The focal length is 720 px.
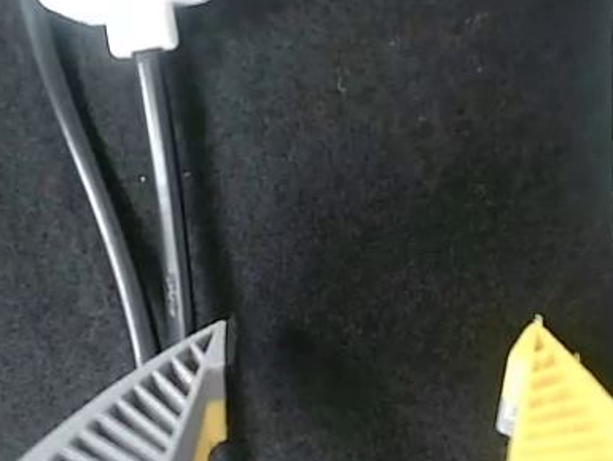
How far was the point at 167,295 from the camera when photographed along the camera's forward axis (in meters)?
0.13

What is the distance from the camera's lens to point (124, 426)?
0.10 meters

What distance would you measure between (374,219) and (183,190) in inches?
1.37

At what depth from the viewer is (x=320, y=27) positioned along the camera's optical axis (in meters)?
0.12

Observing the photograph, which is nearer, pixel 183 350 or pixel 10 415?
pixel 183 350

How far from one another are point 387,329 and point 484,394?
0.76 inches

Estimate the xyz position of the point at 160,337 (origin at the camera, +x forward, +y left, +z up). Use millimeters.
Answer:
(134, 27, -20)

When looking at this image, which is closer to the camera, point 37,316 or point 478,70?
point 478,70

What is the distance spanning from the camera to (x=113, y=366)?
5.35 inches

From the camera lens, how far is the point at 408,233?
12.1 centimetres

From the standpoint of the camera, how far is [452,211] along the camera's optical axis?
12.0cm

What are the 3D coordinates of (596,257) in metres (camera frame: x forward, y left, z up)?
(0.116, -0.046, -0.004)

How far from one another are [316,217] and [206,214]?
0.02 m

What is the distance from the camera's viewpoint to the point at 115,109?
13.1cm

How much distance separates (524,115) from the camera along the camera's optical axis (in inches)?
4.57

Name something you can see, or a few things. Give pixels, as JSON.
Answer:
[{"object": "cable", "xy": [161, 179]}]

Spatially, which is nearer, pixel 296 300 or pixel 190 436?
pixel 190 436

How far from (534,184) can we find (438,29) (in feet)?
0.10
